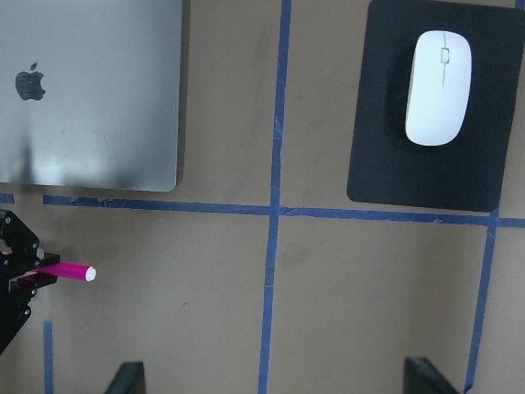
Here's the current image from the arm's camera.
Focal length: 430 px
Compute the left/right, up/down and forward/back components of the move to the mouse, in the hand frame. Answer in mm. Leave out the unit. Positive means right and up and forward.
[185, 183, 278]

